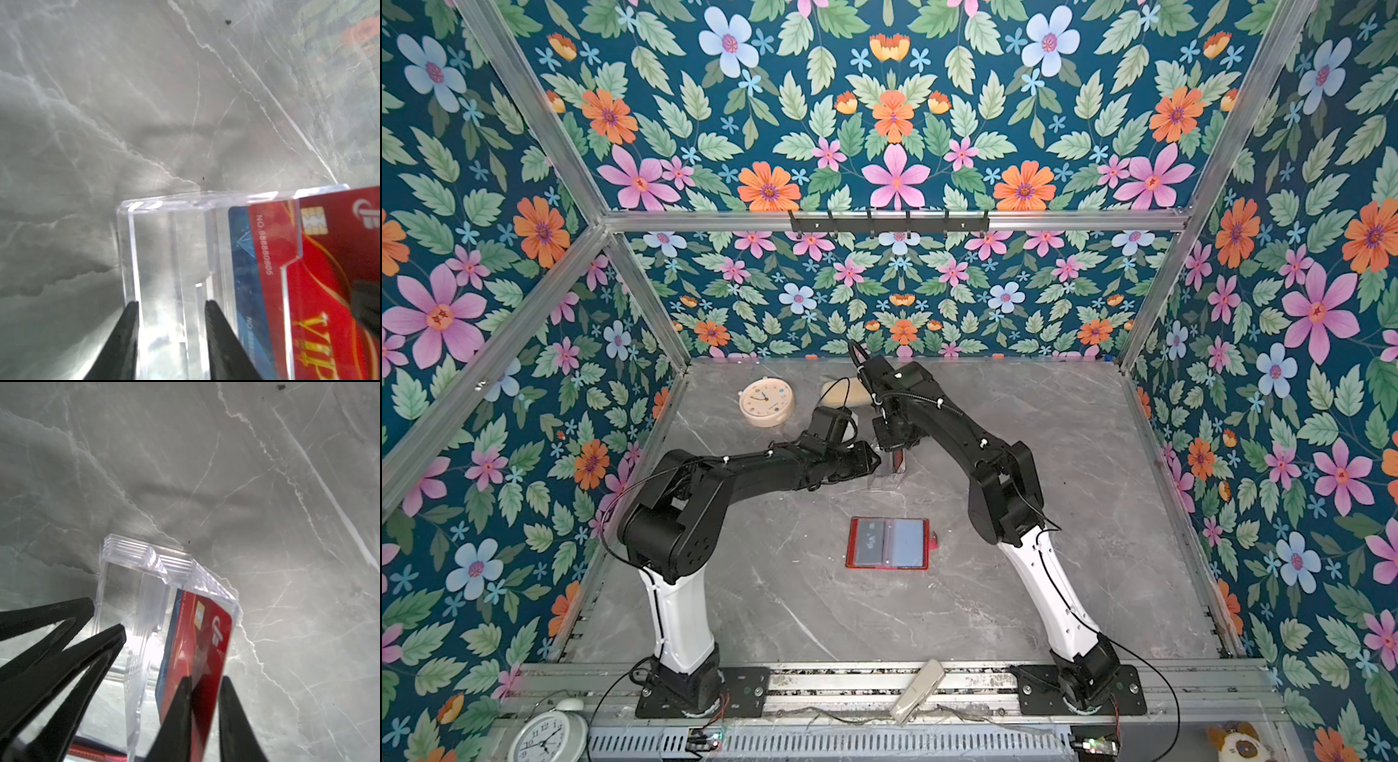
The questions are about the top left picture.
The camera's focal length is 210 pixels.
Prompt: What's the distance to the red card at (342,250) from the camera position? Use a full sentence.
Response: From where the picture was taken, the red card at (342,250) is about 8.2 cm away.

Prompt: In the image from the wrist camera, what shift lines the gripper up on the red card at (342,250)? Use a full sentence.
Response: To point right at the red card at (342,250), I need to shift 6.5 cm to the right and 3.2 cm up.

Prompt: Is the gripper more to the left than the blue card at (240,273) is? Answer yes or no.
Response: yes

